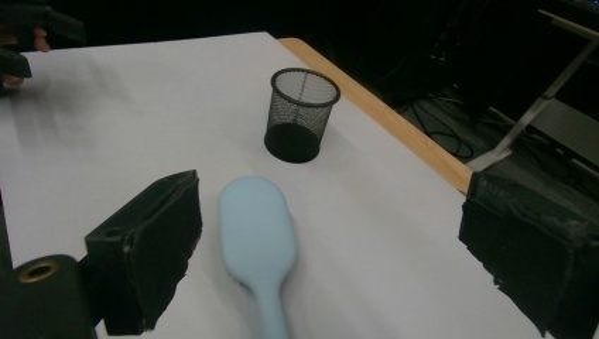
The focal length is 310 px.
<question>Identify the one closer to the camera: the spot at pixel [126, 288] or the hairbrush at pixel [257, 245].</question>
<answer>The spot at pixel [126, 288]</answer>
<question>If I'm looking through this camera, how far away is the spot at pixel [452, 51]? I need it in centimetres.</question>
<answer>About 188.0 centimetres</answer>
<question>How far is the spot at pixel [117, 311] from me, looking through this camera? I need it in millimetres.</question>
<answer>About 62 millimetres</answer>
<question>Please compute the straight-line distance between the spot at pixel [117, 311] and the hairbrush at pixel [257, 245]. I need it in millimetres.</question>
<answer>About 226 millimetres</answer>
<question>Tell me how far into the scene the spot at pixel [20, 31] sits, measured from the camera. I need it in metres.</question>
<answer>About 0.363 metres</answer>
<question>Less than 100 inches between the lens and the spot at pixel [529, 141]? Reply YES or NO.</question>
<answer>YES</answer>
